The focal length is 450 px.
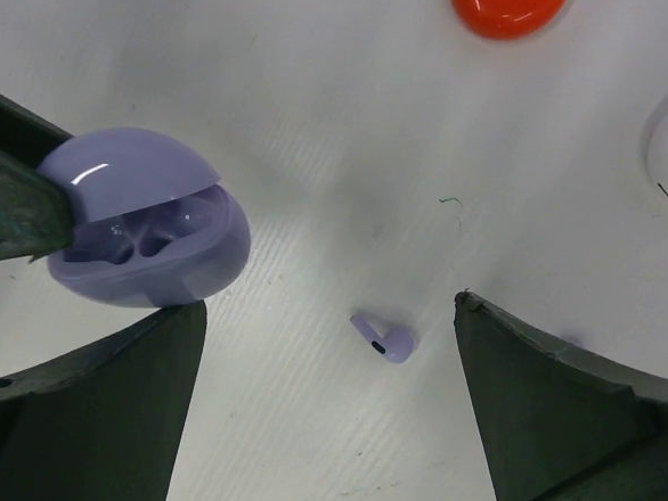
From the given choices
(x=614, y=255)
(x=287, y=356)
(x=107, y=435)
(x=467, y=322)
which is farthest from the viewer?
(x=287, y=356)

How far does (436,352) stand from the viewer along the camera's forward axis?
216 millimetres

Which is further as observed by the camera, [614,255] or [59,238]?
[614,255]

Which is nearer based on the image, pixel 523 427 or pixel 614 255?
pixel 523 427

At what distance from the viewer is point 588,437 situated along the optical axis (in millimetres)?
72

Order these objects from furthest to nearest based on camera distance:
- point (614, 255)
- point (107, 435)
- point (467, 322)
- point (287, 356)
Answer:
1. point (287, 356)
2. point (614, 255)
3. point (467, 322)
4. point (107, 435)

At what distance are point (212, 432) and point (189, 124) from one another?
163 millimetres

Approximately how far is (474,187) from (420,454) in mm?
135

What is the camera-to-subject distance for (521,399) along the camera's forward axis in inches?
3.84

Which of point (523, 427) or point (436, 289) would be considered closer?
point (523, 427)

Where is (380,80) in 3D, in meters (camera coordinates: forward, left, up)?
(0.207, -0.022, 0.079)

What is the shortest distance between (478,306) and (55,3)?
257mm

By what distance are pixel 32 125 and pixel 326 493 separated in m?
0.215

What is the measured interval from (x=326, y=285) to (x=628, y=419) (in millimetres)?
166

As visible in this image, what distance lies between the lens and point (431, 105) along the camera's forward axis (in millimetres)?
204

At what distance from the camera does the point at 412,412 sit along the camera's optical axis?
222 mm

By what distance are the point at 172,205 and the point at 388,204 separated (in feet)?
0.419

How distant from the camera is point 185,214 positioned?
0.102m

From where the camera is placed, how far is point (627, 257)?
0.197 meters

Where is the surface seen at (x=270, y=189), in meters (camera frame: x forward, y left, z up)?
(0.221, 0.031, 0.030)

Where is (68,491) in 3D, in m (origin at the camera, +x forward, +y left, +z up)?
(0.074, 0.044, -0.040)

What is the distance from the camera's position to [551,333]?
0.206 meters

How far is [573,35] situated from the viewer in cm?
19.1
